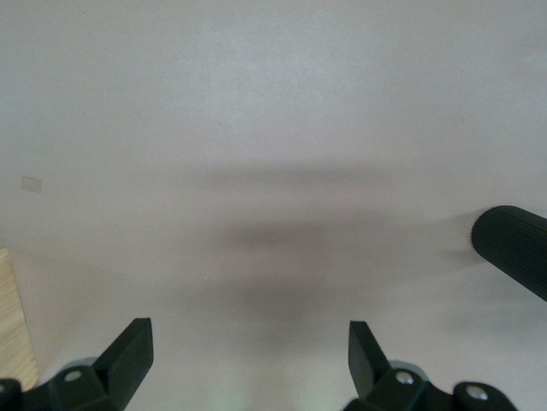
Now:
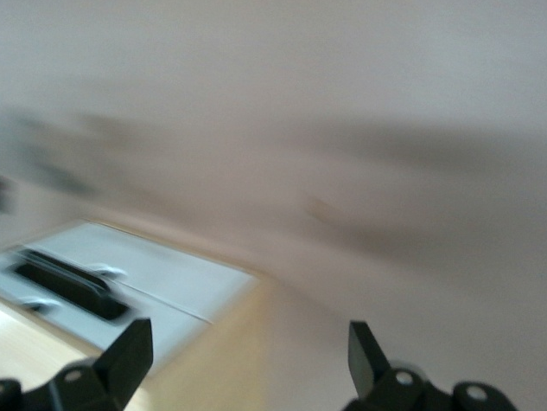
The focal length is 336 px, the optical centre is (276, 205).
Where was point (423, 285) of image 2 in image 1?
[141, 228]
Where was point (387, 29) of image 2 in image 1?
[70, 67]
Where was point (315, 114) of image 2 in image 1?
[39, 123]
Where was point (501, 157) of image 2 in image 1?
[155, 137]
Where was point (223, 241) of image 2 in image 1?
out of view
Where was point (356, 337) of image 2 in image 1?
on the gripper
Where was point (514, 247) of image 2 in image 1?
[180, 190]
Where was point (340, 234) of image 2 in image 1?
[79, 206]
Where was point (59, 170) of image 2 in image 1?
out of view
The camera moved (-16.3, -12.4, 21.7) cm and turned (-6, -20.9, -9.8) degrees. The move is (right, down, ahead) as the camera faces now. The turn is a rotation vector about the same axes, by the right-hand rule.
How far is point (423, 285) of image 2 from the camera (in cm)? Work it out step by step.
In image 1: (141, 228)
Lens distortion: small
Without the rotation = (141, 228) rotated by (6, 20.9, 9.8) degrees = (271, 181)
Disparity in x = 271 - 423 = -152 px
Pixels from centre = 271 - 276 = -5 px
Depth = (focal length * move right - pixels from centre * move ahead) / disparity = (336 * (-16.3) - (-5) * 21.7) / (-152) = (-5476.8 - (-108.5)) / (-152) = -5368.3 / (-152) = 35.3 cm
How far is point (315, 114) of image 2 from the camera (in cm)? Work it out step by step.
In image 1: (39, 123)
Lens distortion: small
Without the rotation = (39, 123) rotated by (6, 20.9, 9.8) degrees = (202, 75)
Disparity in x = 202 - 315 = -113 px
Pixels from centre = 202 - 276 = -74 px
Depth = (focal length * move right - pixels from centre * move ahead) / disparity = (336 * (-16.3) - (-74) * 21.7) / (-113) = (-5476.8 - (-1605.8)) / (-113) = -3871 / (-113) = 34.3 cm
